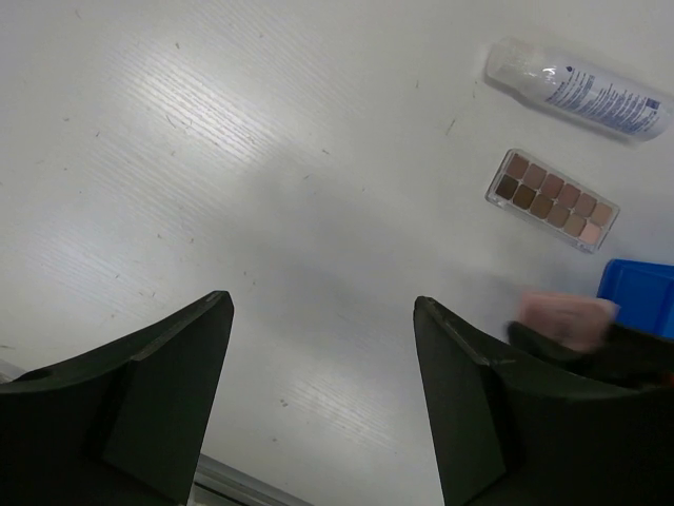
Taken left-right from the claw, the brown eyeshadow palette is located 7.1 in to the right.
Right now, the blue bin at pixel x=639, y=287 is 14.7 in from the gripper tips.
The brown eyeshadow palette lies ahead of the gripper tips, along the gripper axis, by 8.2 in.
